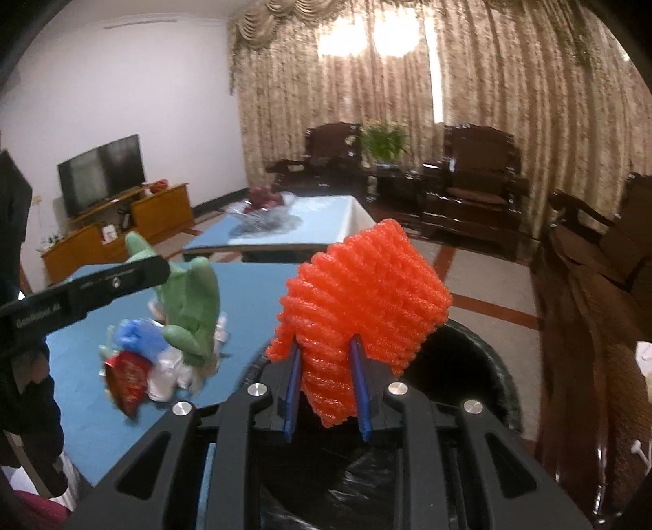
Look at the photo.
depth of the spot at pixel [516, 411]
Roughly 18.9 centimeters
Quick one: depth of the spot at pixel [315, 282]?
Roughly 11.8 centimeters
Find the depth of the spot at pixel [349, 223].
Roughly 82.8 centimeters
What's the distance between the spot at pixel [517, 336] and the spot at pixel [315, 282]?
Roughly 120.9 centimeters
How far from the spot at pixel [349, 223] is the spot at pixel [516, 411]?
Roughly 73.3 centimeters
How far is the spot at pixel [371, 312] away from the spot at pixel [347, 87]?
Roughly 304.9 centimeters
